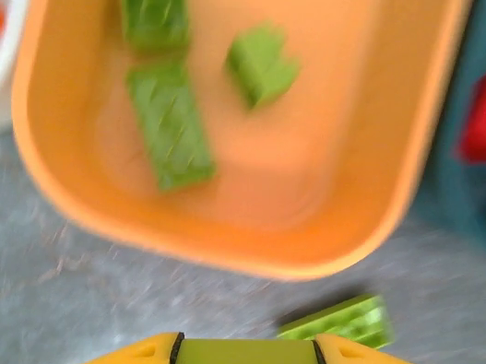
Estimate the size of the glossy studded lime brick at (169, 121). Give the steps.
True size: about 6.4 cm
Endpoints: (153, 66), (188, 184)
Size in pixels = sqrt((188 - 153)^2 + (184 - 66)^2) = 123 px
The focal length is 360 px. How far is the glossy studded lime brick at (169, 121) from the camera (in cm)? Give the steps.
Distance = focal length * true size / size in pixels = 360 * 6.4 / 123 = 18.7 cm
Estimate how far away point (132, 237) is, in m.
0.142
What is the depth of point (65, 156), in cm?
15.3
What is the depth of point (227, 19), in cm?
20.2
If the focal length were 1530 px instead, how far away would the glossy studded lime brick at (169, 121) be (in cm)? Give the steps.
Distance = focal length * true size / size in pixels = 1530 * 6.4 / 123 = 79.6 cm
